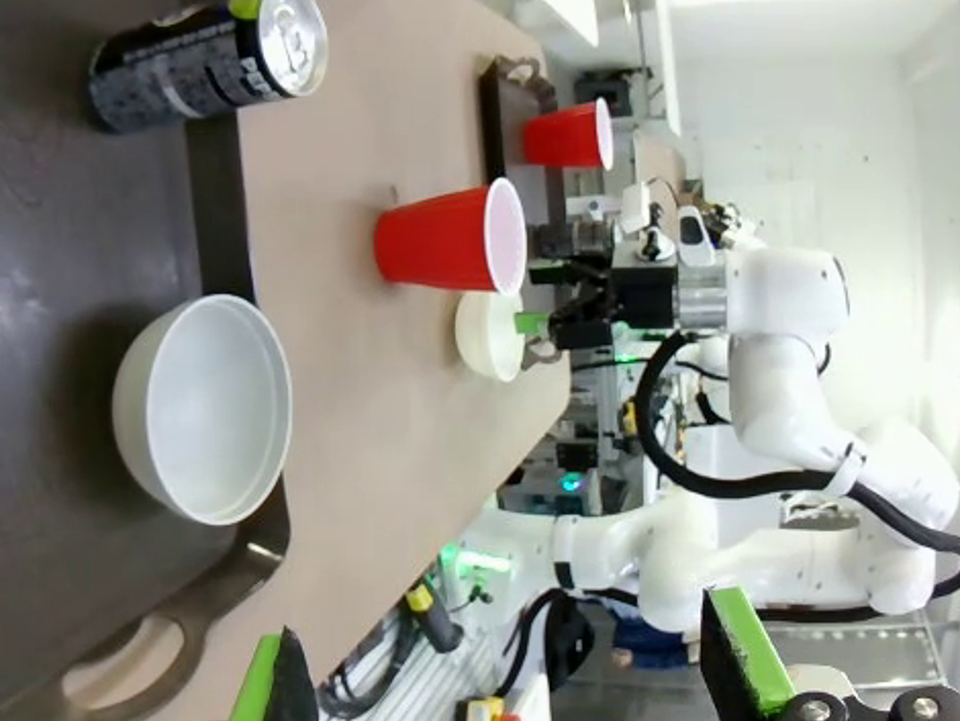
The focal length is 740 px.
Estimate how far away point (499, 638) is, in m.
1.269
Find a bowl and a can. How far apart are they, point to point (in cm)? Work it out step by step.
Bowl: pixel (201, 391), depth ≈ 38.1 cm
Can: pixel (211, 62), depth ≈ 29.9 cm
Difference in the image plane ≈ 15.2 cm
Depth difference = 38.1 − 29.9 = 8.2 cm
Distance = √(difference in the image plane² + depth difference²) = √(15.2² + 8.2²) = 17.3 cm
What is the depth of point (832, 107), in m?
4.457
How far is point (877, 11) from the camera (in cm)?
358.0
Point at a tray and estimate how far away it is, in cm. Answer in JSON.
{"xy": [7, 242], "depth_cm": 29.2}
